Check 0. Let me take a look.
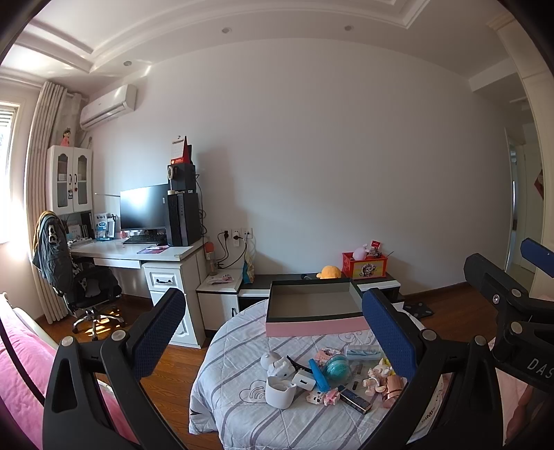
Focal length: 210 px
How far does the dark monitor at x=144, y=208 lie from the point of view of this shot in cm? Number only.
157
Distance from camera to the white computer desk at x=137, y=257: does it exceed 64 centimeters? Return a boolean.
True
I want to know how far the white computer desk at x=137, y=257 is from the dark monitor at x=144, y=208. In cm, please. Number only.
53
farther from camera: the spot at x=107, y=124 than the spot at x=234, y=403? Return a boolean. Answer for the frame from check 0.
True
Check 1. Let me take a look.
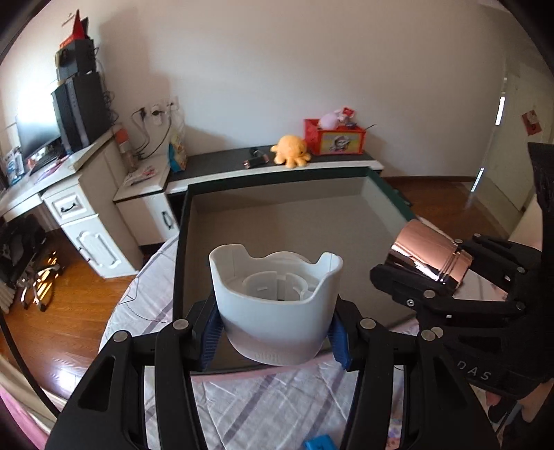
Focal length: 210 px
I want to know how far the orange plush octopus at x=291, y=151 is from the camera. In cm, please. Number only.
102
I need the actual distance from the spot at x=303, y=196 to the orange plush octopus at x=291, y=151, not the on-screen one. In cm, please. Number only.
77
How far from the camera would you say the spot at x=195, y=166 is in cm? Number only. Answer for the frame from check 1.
109
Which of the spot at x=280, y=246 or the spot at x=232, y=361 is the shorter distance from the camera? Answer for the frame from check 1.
spot at x=232, y=361
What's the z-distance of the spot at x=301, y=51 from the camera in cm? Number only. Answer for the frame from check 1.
89
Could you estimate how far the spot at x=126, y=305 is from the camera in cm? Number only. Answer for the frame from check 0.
181
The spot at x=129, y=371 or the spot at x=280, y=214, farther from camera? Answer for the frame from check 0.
spot at x=280, y=214
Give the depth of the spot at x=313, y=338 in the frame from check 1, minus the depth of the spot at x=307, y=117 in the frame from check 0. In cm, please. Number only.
-150
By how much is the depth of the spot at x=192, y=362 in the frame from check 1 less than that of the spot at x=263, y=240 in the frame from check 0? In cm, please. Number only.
167
